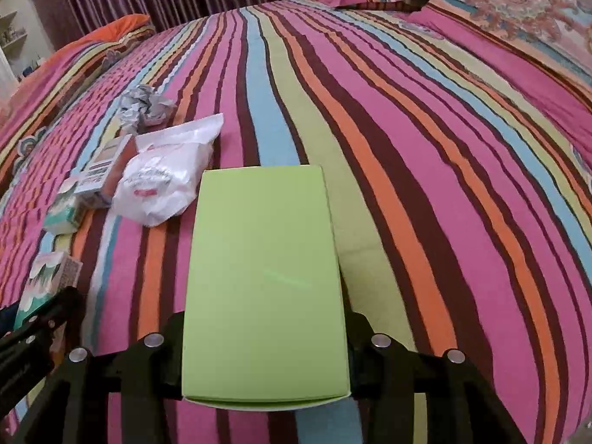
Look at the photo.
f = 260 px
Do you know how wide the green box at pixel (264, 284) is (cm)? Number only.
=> 4.9
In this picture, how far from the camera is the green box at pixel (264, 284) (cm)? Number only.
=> 8.0
